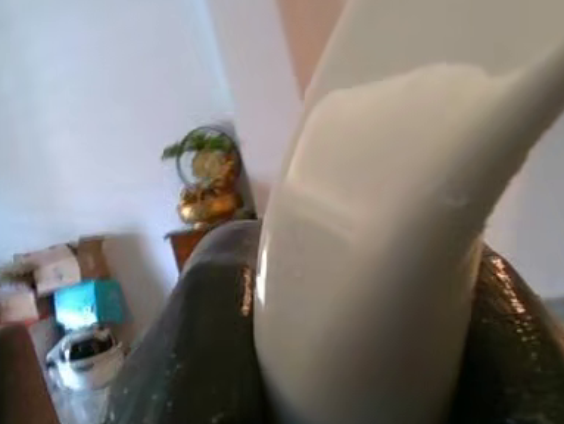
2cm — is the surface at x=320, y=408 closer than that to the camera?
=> no
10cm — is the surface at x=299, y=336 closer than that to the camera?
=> yes
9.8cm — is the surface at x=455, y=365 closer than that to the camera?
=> yes
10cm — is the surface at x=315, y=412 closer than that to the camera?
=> yes
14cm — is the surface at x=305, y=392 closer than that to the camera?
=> yes
